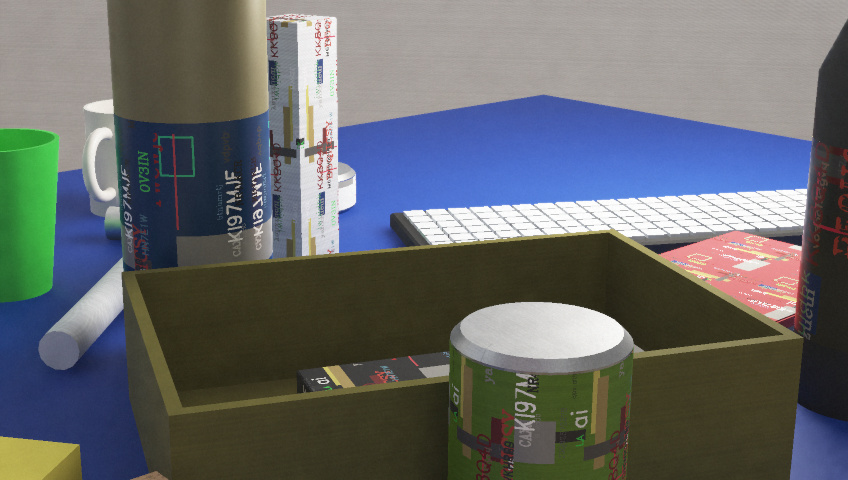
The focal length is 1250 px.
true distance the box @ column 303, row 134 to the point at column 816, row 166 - 35 cm
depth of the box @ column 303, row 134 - 86 cm
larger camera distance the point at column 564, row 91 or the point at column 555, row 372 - the point at column 564, row 91
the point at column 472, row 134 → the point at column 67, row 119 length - 269 cm
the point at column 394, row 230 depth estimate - 104 cm
